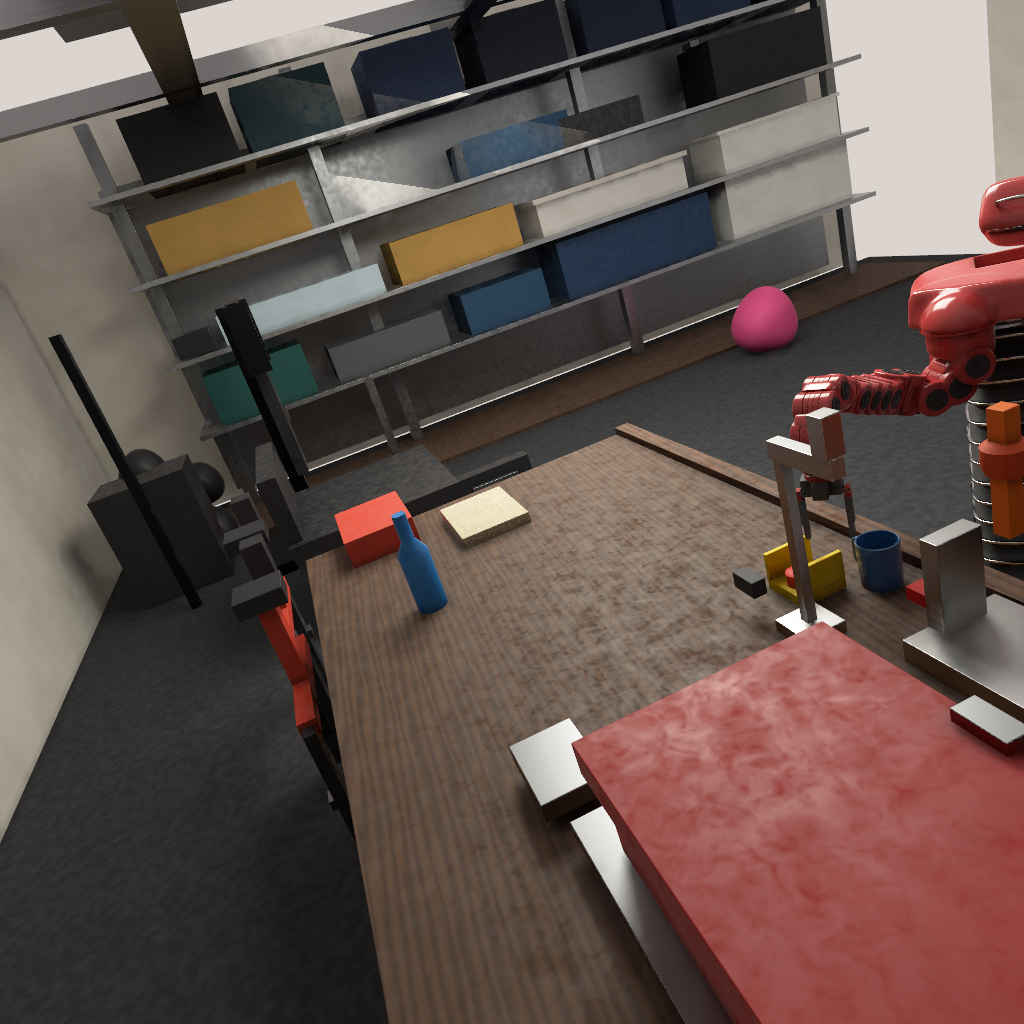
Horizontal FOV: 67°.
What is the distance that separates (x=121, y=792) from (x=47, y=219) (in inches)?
203.72

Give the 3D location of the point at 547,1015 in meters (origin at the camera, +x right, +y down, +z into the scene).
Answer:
(0.048, 0.683, 1.038)

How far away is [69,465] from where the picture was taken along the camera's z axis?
245.23 inches

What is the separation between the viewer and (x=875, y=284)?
24.535ft

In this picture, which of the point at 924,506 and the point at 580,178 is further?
the point at 580,178

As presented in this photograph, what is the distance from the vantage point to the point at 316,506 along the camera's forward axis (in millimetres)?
4462

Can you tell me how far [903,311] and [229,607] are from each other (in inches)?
231.69

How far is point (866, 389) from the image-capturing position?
1663mm

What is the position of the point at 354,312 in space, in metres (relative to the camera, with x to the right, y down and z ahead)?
(-1.484, -1.880, 7.209)

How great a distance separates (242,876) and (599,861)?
2.053 metres

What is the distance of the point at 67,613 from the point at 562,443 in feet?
12.040

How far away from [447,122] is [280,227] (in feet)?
6.465

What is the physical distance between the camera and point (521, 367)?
25.804ft

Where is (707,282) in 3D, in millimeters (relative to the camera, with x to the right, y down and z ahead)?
(2105, -2471, 8235)

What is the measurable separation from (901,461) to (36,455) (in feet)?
18.957

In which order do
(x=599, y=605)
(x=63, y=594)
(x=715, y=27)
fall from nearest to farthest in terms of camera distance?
(x=599, y=605), (x=63, y=594), (x=715, y=27)

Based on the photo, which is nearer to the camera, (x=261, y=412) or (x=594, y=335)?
(x=261, y=412)

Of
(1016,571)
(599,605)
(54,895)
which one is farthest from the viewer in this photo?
(54,895)

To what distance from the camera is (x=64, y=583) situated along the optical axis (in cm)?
517.1

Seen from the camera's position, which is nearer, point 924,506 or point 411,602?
point 411,602

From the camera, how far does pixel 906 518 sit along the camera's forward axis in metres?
3.562

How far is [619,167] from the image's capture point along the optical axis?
7.590 m

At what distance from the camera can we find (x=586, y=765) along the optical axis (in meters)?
1.059
